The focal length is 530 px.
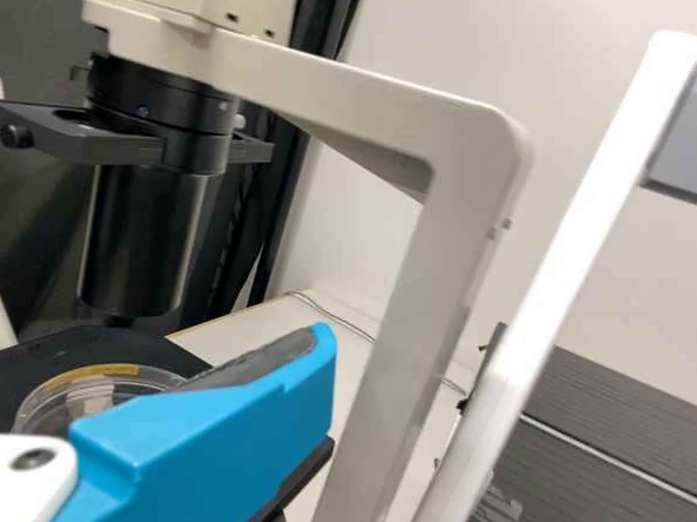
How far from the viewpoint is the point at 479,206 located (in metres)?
0.15

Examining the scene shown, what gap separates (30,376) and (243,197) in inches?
30.73

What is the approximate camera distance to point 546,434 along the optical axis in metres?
0.44

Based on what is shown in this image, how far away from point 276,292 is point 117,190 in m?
0.82

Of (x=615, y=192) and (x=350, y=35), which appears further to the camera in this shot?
(x=350, y=35)

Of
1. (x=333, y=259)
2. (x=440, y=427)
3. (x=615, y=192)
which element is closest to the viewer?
(x=615, y=192)

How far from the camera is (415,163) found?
169 mm

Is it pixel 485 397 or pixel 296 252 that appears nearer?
pixel 485 397

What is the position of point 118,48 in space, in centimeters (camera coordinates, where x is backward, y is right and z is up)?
(-17.8, -7.7, 7.1)

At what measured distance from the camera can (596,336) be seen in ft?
2.63

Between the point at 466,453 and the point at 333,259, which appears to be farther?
the point at 333,259

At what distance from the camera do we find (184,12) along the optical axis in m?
0.17

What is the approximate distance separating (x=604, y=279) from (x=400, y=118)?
2.383 ft

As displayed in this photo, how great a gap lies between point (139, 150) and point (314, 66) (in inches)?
2.75

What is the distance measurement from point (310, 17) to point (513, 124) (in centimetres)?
83.8

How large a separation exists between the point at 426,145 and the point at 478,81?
2.362 feet

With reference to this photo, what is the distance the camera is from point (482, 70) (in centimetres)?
80.8

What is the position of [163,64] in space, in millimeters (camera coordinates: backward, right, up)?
(-175, -61, 65)

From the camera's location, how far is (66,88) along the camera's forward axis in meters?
0.67

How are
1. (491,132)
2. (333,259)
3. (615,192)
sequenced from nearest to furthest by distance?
(491,132), (615,192), (333,259)

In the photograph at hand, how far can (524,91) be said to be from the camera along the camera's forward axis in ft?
2.59

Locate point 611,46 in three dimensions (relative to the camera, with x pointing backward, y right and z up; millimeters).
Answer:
(-736, 356, 291)

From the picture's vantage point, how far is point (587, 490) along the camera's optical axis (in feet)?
1.24
